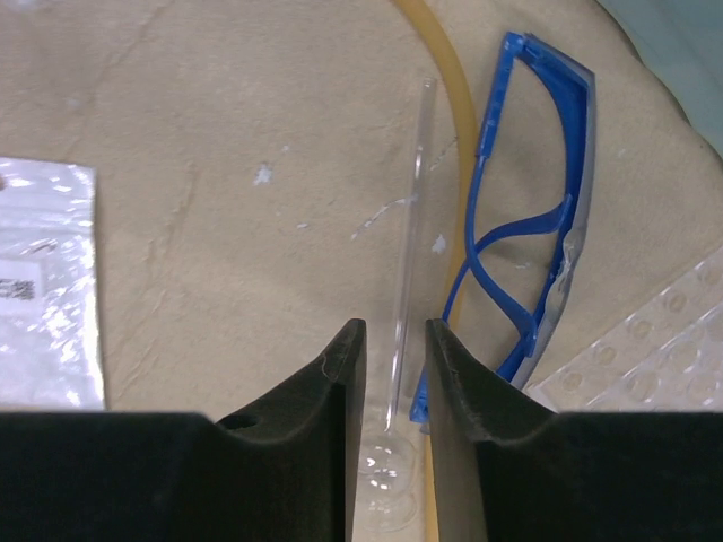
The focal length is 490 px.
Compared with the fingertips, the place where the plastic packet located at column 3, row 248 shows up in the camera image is higher.
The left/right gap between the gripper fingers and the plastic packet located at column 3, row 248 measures 13.7cm to the left.
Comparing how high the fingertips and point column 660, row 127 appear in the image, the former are lower.
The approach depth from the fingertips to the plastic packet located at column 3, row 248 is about 3.2cm.
